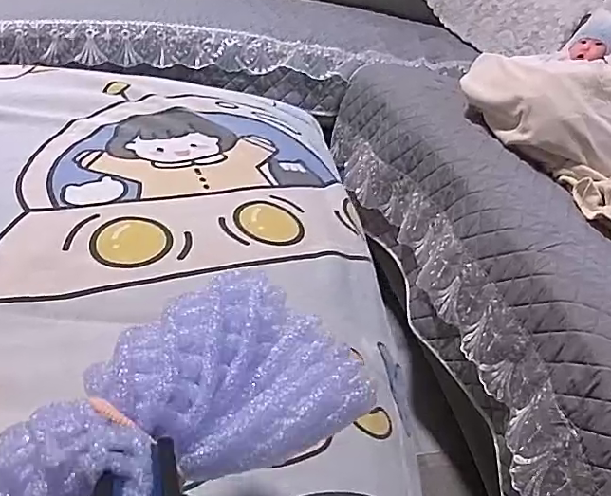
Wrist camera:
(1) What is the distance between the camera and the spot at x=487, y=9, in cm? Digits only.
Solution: 177.1
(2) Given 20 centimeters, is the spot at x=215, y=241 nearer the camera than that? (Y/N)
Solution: N
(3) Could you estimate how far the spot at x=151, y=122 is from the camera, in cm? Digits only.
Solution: 45.9
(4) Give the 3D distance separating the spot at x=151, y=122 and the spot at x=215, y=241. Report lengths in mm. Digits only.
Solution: 170
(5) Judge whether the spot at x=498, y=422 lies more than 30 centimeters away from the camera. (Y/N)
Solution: Y
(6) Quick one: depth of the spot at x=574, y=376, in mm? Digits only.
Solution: 640
